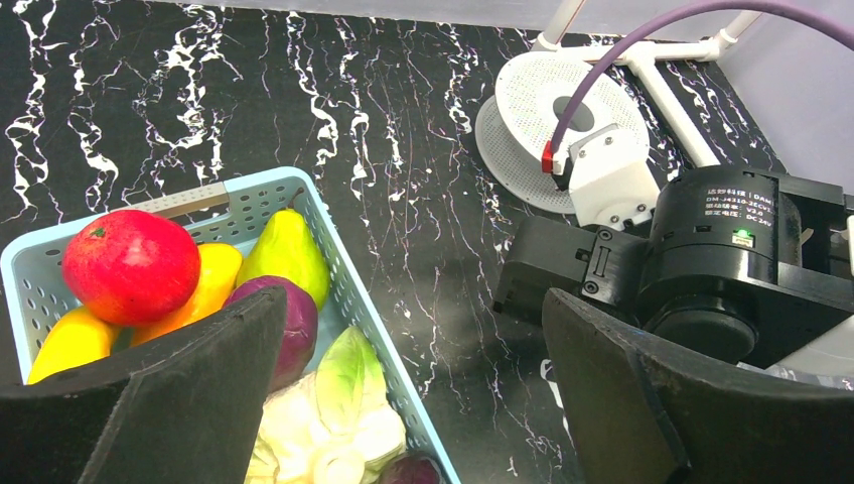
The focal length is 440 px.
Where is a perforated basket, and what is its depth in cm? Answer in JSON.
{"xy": [256, 194], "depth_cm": 35.0}
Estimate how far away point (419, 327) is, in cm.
41.5
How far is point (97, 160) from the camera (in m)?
0.407
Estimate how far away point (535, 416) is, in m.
0.405
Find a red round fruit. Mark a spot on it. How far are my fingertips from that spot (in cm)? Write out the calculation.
Where the fingertips would meet: pixel (412, 298), depth ≈ 14.9 cm
Red round fruit: pixel (132, 264), depth ≈ 26.4 cm
Ahead = object depth - fingertip depth = 26.4 - 14.9 = 11.5 cm
Right of the fingertips ≈ -17.3 cm
Down from the fingertips ≈ -0.6 cm
Total distance = √(ahead² + right² + down²) = √(11.5² + (-17.3)² + (-0.6)²) = 20.8 cm
